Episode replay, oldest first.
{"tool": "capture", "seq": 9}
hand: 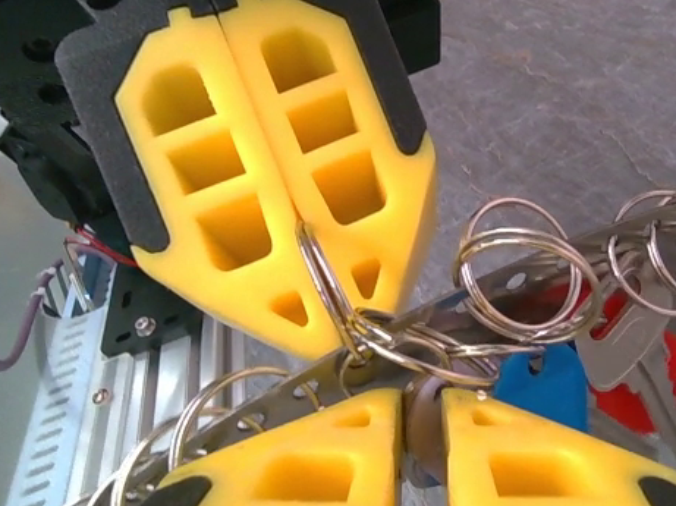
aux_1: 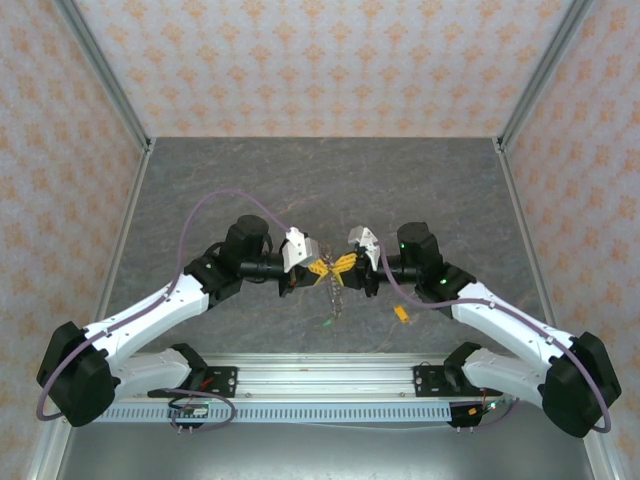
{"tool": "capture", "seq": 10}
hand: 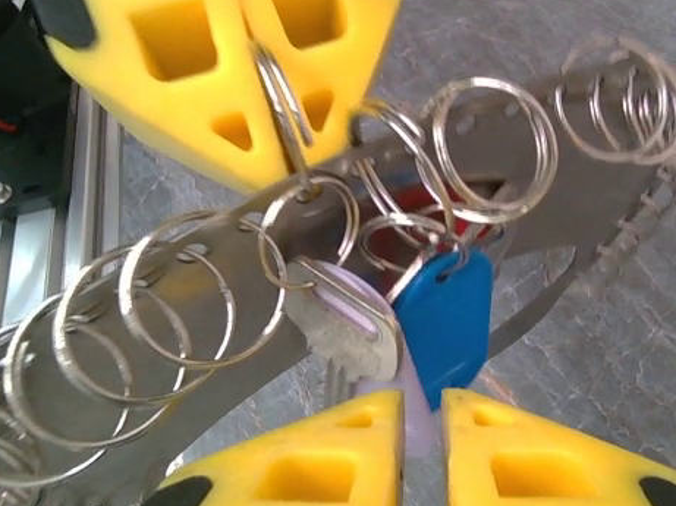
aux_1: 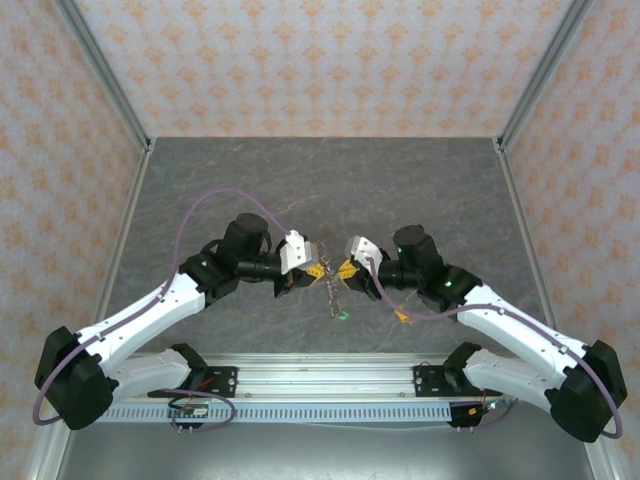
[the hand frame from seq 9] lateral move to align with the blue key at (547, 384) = right: 22 millimetres
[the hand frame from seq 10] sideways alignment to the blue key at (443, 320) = right: 3 millimetres
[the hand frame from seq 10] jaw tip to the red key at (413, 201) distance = 35 millimetres
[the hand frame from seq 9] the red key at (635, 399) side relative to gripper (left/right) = right
